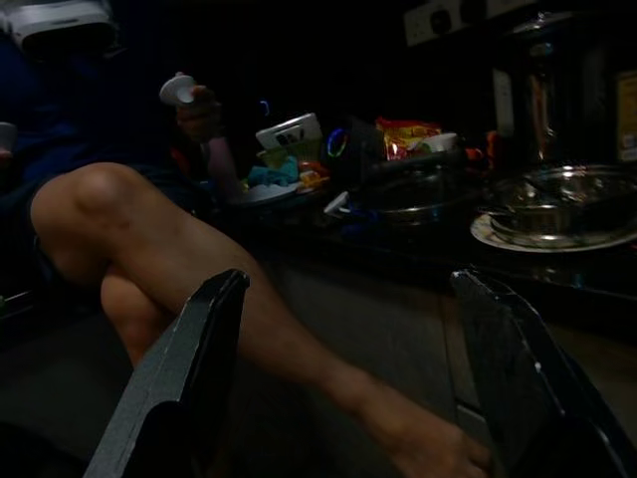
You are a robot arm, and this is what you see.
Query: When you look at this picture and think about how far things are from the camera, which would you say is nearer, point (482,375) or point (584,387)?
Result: Point (584,387).
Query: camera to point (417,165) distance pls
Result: 32 inches.
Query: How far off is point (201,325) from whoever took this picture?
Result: 3 inches.
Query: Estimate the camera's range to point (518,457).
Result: 3 inches.
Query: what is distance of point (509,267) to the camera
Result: 17 inches.
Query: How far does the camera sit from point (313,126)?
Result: 46 inches.
